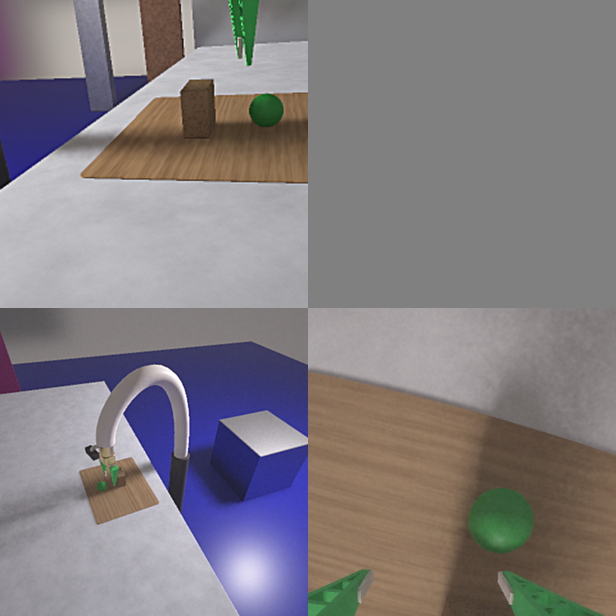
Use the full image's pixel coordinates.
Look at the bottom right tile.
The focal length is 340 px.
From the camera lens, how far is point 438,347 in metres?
0.236

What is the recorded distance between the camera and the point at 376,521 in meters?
0.229

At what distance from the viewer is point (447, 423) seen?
235 mm

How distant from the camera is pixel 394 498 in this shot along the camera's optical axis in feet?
0.755

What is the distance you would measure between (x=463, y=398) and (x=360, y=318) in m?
0.100

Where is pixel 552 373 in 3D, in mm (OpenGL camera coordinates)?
(70, 68, -245)

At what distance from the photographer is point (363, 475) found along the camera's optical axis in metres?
0.228

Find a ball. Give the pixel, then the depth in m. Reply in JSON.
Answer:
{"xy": [501, 521], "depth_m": 0.195}

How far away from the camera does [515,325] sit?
24.3cm

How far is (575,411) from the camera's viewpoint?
0.247 metres

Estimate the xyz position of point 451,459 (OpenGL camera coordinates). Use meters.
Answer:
(-0.008, 0.002, -0.235)

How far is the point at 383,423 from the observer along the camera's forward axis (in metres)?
0.230
